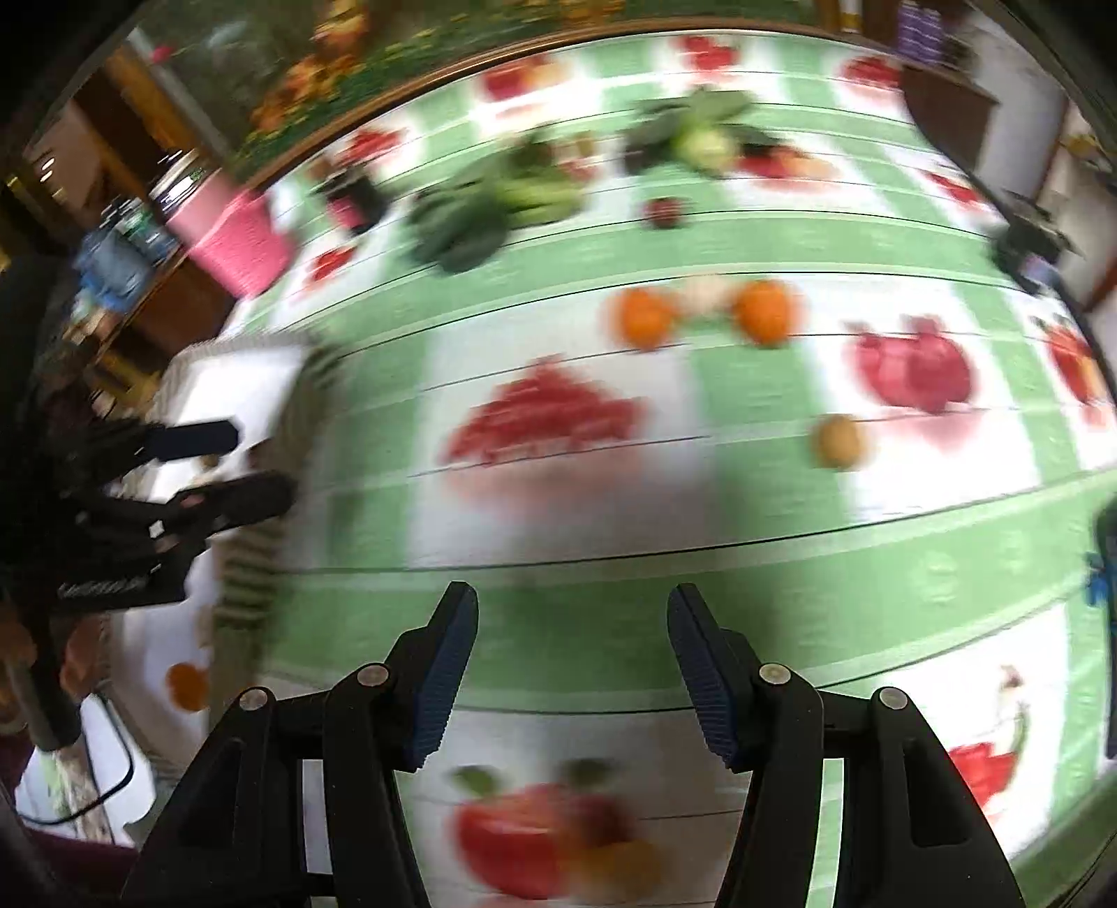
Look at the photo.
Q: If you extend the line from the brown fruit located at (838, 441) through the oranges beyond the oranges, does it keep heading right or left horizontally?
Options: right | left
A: left
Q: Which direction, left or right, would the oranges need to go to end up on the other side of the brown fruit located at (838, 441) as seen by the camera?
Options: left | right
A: right
